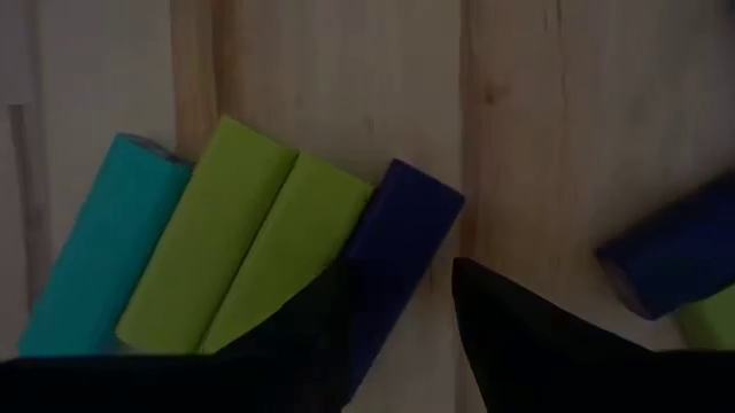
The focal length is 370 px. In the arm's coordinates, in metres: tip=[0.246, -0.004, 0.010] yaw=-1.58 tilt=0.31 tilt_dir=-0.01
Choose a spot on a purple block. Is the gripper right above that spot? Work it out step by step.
Purple block: at (395, 234)
Where the gripper would land: (404, 274)
Gap right in the image ≈ -0.003 m
Gap up in the image ≈ 0.012 m
Image right, in the arm's axes = (cos(yaw), sin(yaw)) = (cos(-1.58), sin(-1.58)) = (-0.009, -1.000)
Image up, in the arm's axes = (-sin(yaw), cos(yaw)) = (1.000, -0.009)
Move = gap right × image right + gap up × image up = -0.003 × (-0.009, -1.000) + 0.012 × (1.000, -0.009) = (0.012, 0.003) m
Goal = tip + move = (0.246, -0.004) + (0.012, 0.003) = (0.258, -0.001) m
Length of the move = √(0.012² + 0.003²) = 0.012 m
Lined up (within 0.02 m)? 0.012 < 0.02, so yes
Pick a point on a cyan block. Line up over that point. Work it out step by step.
Cyan block: at (93, 252)
Where the gripper would land: (404, 274)
Gap right in the image ≈ -0.092 m
Gap up in the image ≈ 0.006 m
Image right, in the arm's axes = (cos(yaw), sin(yaw)) = (cos(-1.58), sin(-1.58)) = (-0.009, -1.000)
Image up, in the arm's axes = (-sin(yaw), cos(yaw)) = (1.000, -0.009)
Move = gap right × image right + gap up × image up = -0.092 × (-0.009, -1.000) + 0.006 × (1.000, -0.009) = (0.007, 0.092) m
Goal = tip + move = (0.246, -0.004) + (0.007, 0.092) = (0.253, 0.088) m
Length of the move = √(0.007² + 0.092²) = 0.092 m
Already lined up (within 0.02 m)? 0.092 ≥ 0.02, so no
